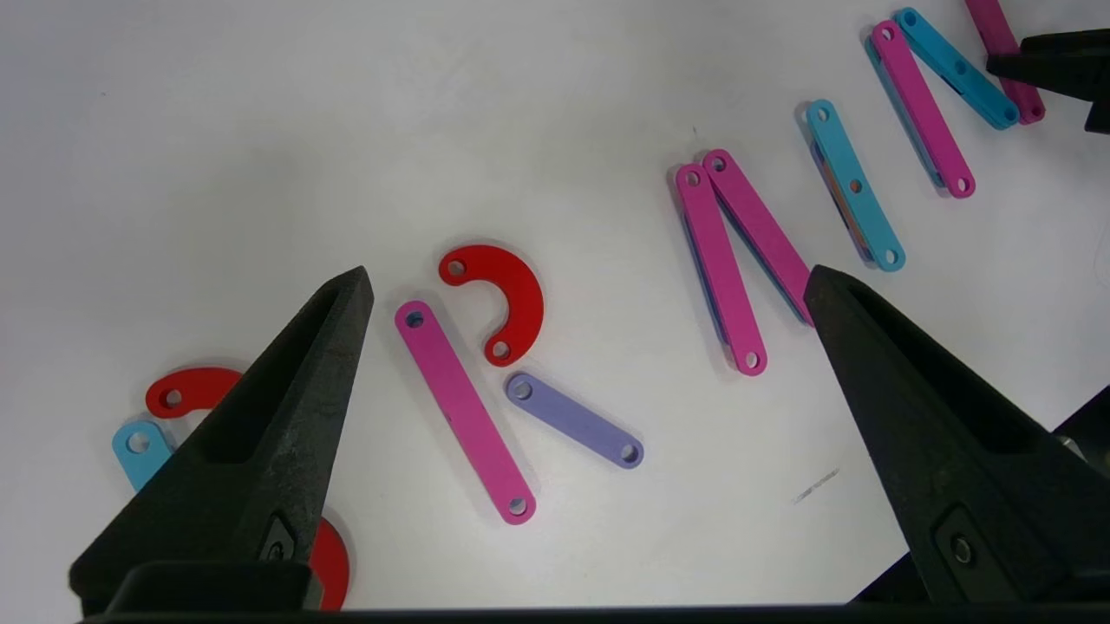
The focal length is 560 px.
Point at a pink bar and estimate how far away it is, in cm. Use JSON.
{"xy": [418, 326], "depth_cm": 29.0}
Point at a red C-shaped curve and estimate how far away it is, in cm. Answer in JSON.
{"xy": [483, 263], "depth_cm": 30.4}
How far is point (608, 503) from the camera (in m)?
0.316
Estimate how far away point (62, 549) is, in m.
0.258
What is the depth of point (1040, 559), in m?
0.065
